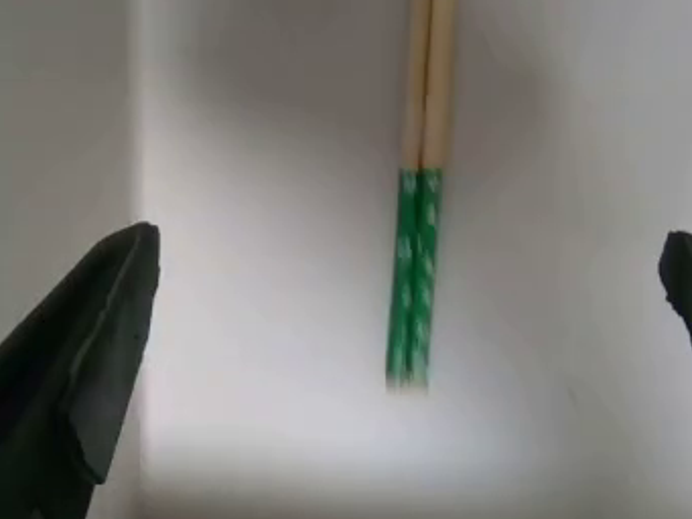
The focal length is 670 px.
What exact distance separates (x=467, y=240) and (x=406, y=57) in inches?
2.51

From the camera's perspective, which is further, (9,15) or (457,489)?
(457,489)

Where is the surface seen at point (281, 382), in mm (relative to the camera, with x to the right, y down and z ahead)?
(-23, 44, 241)

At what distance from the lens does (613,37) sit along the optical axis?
209mm

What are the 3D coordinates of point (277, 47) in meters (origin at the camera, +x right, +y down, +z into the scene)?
(-0.023, -0.070, 0.220)

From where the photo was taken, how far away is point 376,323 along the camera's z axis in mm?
233

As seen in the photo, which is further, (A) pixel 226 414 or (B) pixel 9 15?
(A) pixel 226 414

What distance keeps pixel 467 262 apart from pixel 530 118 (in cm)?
5.2

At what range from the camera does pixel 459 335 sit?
0.23 m

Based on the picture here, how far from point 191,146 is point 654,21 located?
0.16m

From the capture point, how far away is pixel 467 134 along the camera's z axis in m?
0.22

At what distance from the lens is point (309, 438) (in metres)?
0.24

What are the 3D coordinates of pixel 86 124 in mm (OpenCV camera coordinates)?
(-78, -41, 202)

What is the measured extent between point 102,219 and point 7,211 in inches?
1.60

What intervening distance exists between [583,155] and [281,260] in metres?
0.11

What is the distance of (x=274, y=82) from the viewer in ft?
0.73

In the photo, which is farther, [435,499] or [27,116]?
[435,499]

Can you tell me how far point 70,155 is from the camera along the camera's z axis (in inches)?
7.71

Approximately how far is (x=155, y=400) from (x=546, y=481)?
14.5cm

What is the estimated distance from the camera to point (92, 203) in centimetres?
20.6

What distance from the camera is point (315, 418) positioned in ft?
0.79
